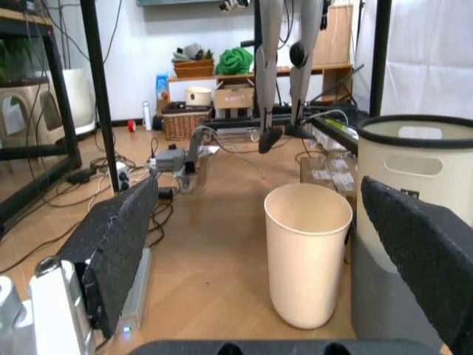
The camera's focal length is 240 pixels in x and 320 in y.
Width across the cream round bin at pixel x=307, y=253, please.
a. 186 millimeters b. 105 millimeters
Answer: a. 186 millimeters
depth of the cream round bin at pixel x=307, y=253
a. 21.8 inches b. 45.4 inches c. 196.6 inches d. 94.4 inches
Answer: a. 21.8 inches
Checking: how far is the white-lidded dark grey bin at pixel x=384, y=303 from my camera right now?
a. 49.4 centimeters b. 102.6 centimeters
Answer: a. 49.4 centimeters
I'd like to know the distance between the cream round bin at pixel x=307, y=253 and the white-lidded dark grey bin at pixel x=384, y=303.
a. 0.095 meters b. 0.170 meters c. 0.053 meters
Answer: b. 0.170 meters
